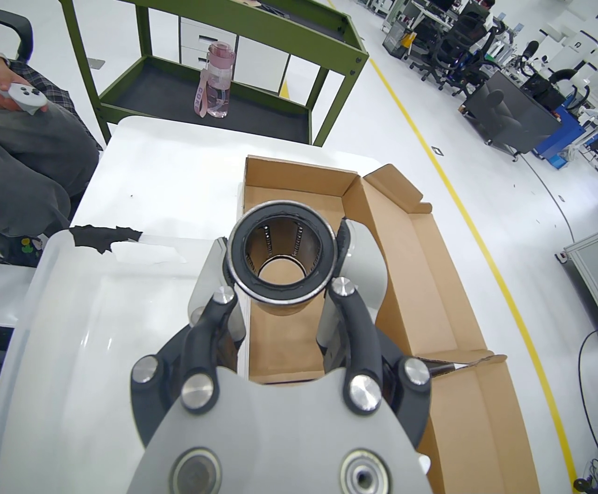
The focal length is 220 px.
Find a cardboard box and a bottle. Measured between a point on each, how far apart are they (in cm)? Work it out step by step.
Cardboard box: pixel (476, 445), depth ≈ 27.9 cm
Bottle: pixel (221, 55), depth ≈ 63.1 cm
Difference across the image ≈ 95.3 cm
Depth difference = 63.1 − 27.9 = 35.2 cm
Distance = √(difference across the image² + depth difference²) = √(95.3² + 35.2²) = 101.6 cm
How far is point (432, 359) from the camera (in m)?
0.267
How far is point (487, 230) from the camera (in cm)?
167.6
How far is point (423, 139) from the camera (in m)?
2.089
